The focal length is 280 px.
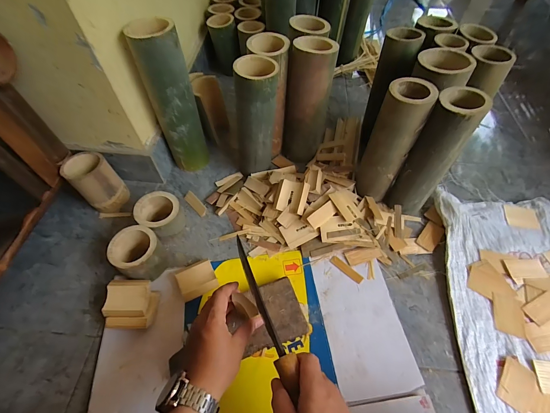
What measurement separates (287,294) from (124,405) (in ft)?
1.026

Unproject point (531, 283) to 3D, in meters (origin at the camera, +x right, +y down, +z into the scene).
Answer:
(0.512, 0.154, 0.563)

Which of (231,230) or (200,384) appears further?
(231,230)

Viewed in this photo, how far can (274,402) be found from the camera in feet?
1.090

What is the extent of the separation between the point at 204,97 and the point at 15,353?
0.658 meters

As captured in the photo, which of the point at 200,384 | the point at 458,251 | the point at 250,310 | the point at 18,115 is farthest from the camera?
the point at 458,251

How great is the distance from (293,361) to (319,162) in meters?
0.499

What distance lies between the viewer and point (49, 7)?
41.4 cm

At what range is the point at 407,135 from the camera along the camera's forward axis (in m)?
0.515

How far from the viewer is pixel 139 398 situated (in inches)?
17.80

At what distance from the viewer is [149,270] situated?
539 millimetres

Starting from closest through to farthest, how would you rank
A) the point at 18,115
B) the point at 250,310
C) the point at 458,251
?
the point at 250,310 → the point at 18,115 → the point at 458,251

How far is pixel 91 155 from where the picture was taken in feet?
2.022

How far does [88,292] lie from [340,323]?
498 mm

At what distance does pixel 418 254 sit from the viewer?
0.602 meters

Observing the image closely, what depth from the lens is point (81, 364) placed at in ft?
1.624

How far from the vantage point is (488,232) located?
0.628m

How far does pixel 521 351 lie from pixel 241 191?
622 millimetres

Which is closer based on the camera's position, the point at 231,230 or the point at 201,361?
the point at 201,361

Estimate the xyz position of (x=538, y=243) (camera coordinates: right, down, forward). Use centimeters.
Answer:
(57.5, 8.1, 61.5)

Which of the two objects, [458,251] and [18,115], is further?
[458,251]

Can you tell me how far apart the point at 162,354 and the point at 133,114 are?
0.472 meters

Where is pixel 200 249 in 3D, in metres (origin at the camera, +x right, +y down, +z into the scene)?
(-0.165, 0.094, 0.619)
